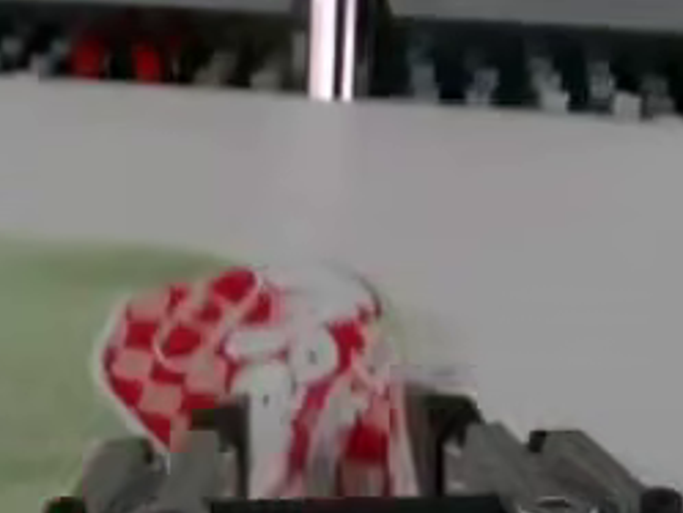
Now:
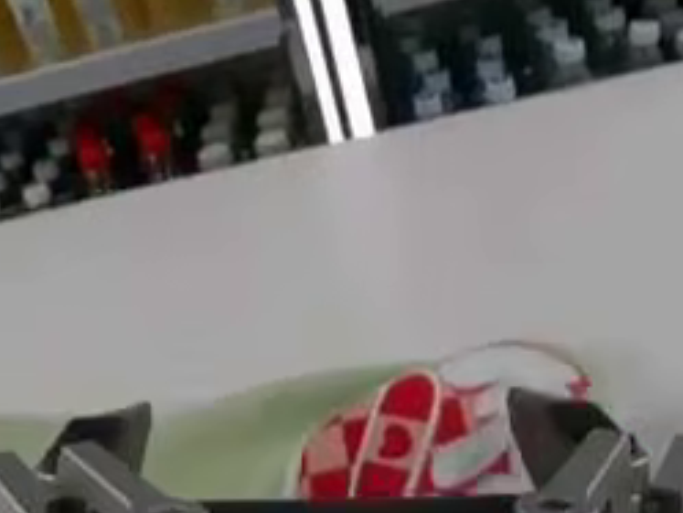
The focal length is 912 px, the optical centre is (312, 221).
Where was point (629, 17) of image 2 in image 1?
[618, 87]
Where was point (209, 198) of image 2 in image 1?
[151, 116]
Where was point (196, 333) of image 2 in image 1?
[92, 219]
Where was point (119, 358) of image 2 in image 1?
[19, 220]
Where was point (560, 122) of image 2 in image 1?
[473, 142]
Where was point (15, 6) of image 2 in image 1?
out of view
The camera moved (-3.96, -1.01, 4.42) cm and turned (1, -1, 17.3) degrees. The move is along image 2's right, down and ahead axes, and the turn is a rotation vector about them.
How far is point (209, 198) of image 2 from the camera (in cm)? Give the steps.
In image 1: (151, 116)
Lens distortion: small
With the camera's turn undone = (151, 116) rotated by (-1, 1, -17.3) degrees = (146, 182)
Shift in x = 146 - 209 = -63 px
Pixels from centre = 146 - 312 = -166 px
Depth = (focal length · move right - pixels from centre · move ahead) / shift = (912 · (-3.96) - (-166) · 4.42) / (-63) = (-3611.52 - (-733.72)) / (-63) = -2877.8 / (-63) = 45.7 cm
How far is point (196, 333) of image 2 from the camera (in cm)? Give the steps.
In image 1: (92, 219)
Lens distortion: small
With the camera's turn undone = (92, 219) rotated by (-1, 1, -17.3) degrees = (120, 298)
Shift in x = 120 - 196 = -76 px
Pixels from centre = 120 - 312 = -192 px
Depth = (focal length · move right - pixels from centre · move ahead) / shift = (912 · (-3.96) - (-192) · 4.42) / (-76) = (-3611.52 - (-848.64)) / (-76) = -2762.88 / (-76) = 36.4 cm
